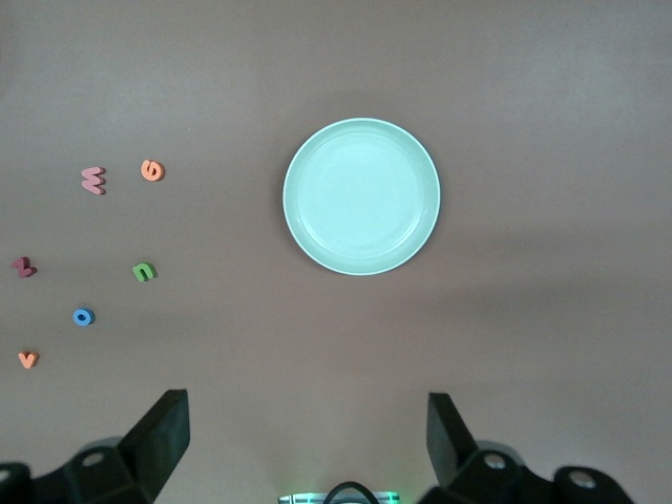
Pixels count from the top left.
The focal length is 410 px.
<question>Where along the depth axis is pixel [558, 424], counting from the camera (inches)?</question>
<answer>24.4</answer>
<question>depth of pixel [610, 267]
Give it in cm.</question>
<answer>55.8</answer>
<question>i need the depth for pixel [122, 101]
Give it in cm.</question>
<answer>51.0</answer>
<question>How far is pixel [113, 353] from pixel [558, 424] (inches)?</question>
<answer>26.8</answer>
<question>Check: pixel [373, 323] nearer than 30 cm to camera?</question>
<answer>nope</answer>
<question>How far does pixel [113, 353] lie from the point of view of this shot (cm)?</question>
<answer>59.8</answer>
